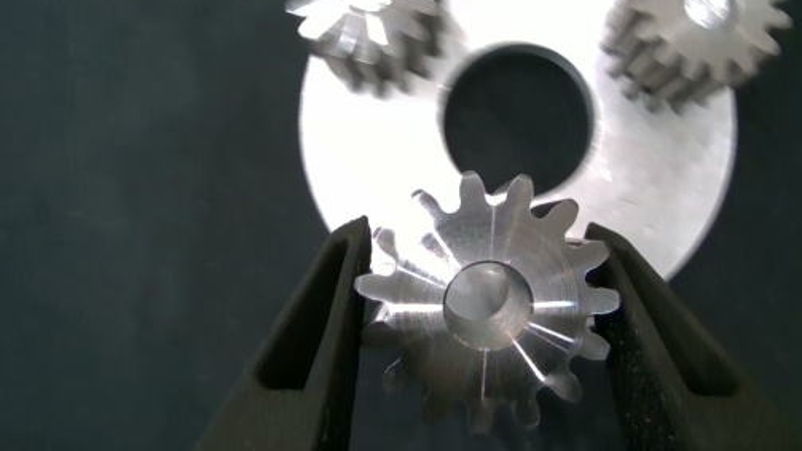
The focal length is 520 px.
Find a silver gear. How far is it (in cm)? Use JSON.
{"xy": [514, 300], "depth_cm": 9.6}
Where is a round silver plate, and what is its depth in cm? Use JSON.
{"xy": [648, 182], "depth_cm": 16.5}
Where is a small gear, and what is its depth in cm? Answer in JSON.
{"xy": [367, 8], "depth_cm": 13.4}
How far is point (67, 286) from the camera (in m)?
0.174
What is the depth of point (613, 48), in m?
0.158
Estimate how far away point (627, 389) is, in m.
0.093
